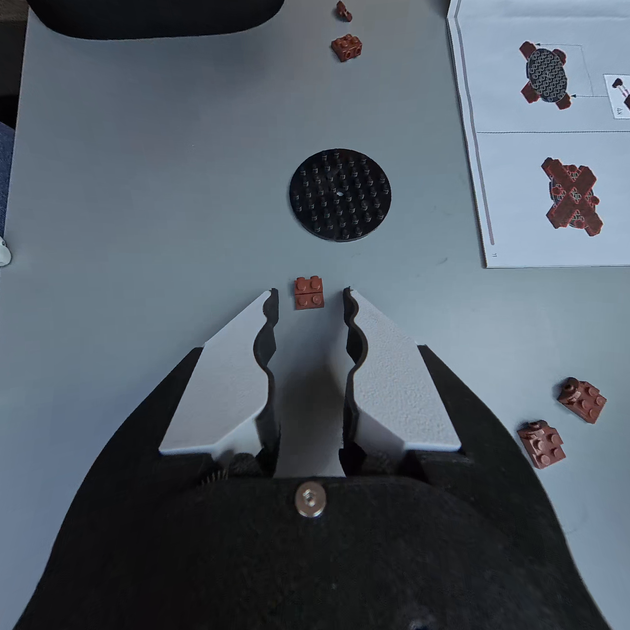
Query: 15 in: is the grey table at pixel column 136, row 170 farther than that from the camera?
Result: nope
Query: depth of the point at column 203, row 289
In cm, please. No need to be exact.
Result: 16 cm from the camera.
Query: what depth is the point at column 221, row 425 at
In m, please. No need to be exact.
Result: Approximately 0.07 m.
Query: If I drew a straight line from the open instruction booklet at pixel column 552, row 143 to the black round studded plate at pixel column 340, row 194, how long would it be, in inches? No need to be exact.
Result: roughly 6 in
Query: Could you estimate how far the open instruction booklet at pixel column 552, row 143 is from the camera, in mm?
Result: It's roughly 178 mm from the lens.
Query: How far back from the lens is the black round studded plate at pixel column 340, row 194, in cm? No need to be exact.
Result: 17 cm.
